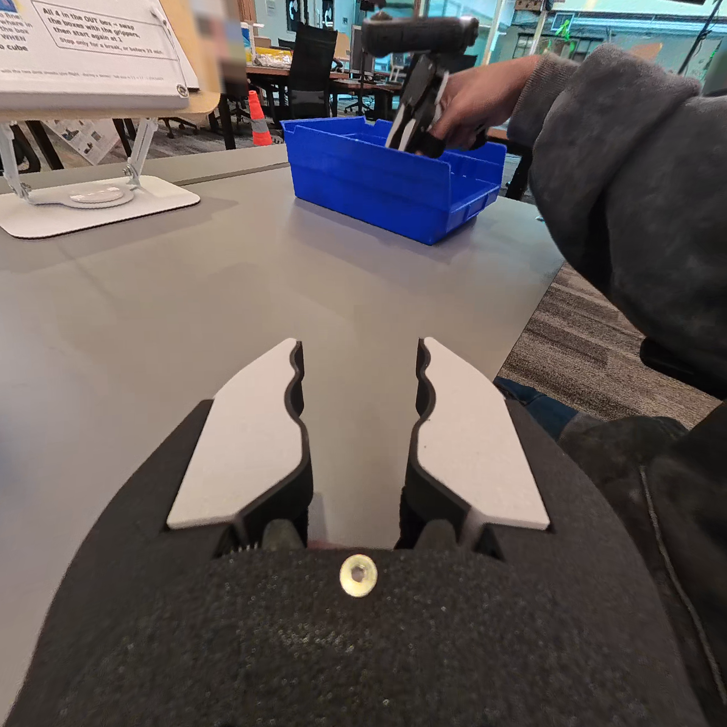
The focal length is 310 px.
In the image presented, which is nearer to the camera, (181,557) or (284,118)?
(181,557)

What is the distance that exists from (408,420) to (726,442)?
9.25 inches

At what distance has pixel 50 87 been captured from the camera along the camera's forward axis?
28.0cm

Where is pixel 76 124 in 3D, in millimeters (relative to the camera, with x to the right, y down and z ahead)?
(-1584, -1319, 1683)

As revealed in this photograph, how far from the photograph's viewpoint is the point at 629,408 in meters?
1.223

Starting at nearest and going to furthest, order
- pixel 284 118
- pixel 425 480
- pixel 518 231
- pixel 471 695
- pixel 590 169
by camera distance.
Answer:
pixel 471 695 → pixel 425 480 → pixel 590 169 → pixel 518 231 → pixel 284 118

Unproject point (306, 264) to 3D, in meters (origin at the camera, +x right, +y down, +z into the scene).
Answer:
(-0.067, -0.116, 0.358)

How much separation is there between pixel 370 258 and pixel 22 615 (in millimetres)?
381

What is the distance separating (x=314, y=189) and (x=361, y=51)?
11.030 feet

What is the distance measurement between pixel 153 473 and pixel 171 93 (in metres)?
0.474

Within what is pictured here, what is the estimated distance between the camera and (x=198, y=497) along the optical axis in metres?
0.064

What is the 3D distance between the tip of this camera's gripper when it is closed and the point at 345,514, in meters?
0.095

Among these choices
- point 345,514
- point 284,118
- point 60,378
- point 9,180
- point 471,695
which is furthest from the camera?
point 284,118

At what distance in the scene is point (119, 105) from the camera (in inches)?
12.89

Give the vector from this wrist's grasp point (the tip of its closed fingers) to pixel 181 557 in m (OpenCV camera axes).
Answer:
(-0.031, 0.044, -0.088)

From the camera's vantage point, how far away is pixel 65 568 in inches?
5.46

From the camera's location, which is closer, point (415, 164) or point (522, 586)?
point (522, 586)

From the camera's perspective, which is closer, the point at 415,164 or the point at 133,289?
the point at 133,289

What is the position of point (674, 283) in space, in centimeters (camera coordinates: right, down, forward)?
(28.5, -7.4, 28.0)

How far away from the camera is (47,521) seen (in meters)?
0.151

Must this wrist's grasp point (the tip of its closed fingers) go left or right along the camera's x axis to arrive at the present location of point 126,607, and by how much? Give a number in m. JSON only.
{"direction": "left", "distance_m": 0.037}

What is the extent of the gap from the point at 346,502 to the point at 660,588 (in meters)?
0.233

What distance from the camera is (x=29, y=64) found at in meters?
0.280

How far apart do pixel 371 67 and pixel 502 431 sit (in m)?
3.968

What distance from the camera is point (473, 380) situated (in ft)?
0.327

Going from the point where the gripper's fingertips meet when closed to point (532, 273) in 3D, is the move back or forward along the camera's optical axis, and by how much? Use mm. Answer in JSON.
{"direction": "forward", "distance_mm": 251}

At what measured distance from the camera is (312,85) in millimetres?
2539
